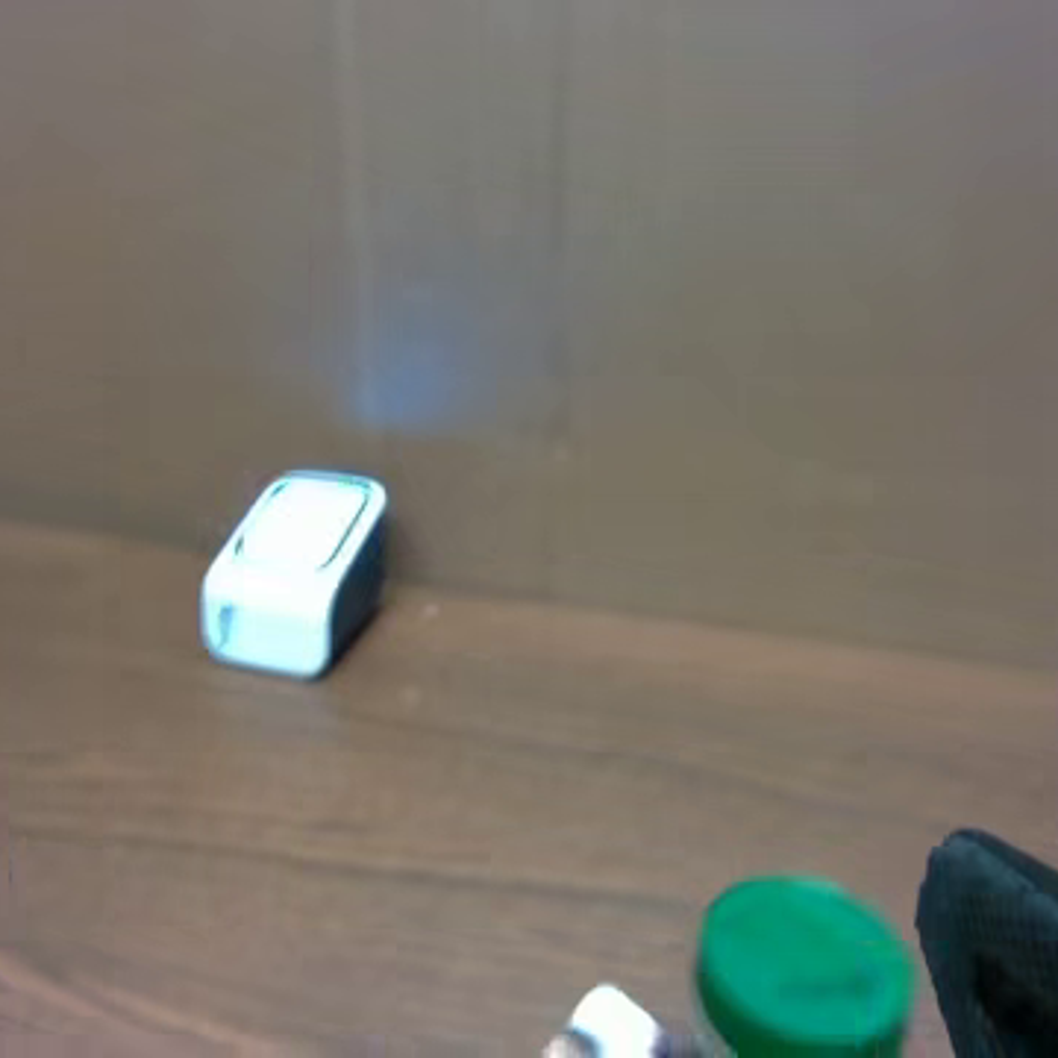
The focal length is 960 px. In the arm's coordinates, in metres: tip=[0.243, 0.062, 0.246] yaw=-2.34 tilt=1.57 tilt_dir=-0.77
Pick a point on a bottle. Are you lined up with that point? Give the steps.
Bottle: at (803, 959)
Where the gripper would land if it went straight down: below the picture
Error right in the picture ≈ 0.102 m
Error up in the picture ≈ 0.146 m
Picture right, in the arm's axes = (cos(yaw), sin(yaw)) = (cos(-2.34), sin(-2.34)) = (-0.696, -0.718)
Picture up, in the arm's axes = (-sin(yaw), cos(yaw)) = (0.718, -0.696)
Move = error right · picture right + error up · picture up = 0.102 · (-0.696, -0.718) + 0.146 · (0.718, -0.696) = (0.034, -0.175) m
Target = tip + move = (0.243, 0.062) + (0.034, -0.175) = (0.277, -0.113) m
Length of the move = √(0.034² + (-0.175)²) = 0.178 m
Lined up (within 0.02 m)? 0.178 ≥ 0.02, so no
